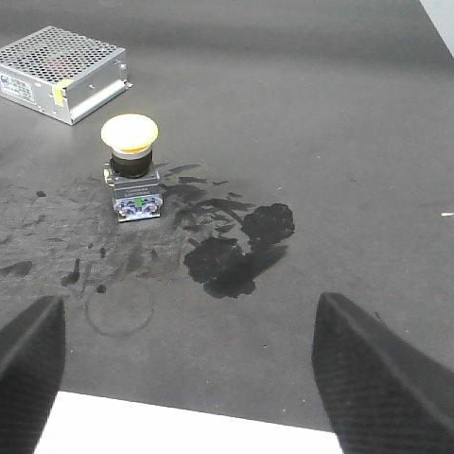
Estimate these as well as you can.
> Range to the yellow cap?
About 31.8 cm
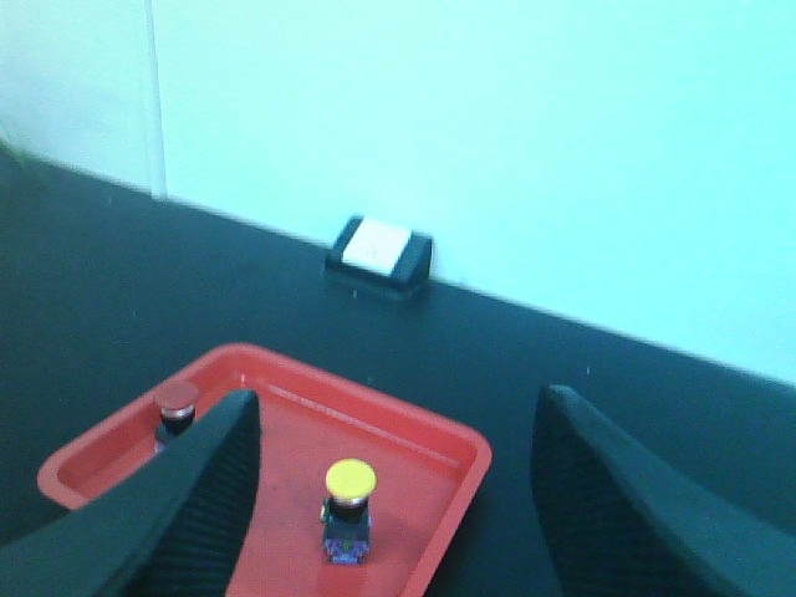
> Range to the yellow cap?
About 47.5 cm
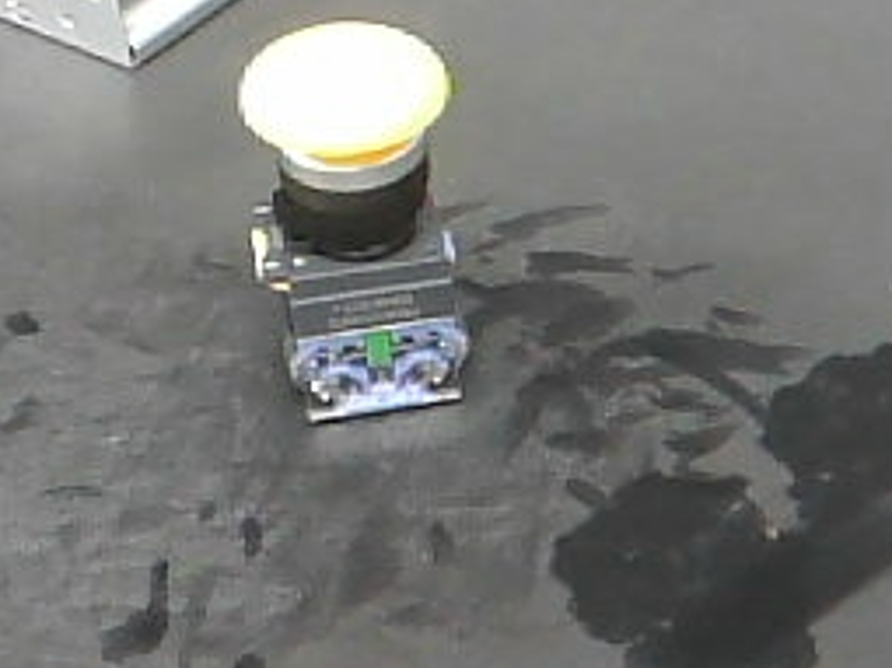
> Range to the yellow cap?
About 31.9 cm
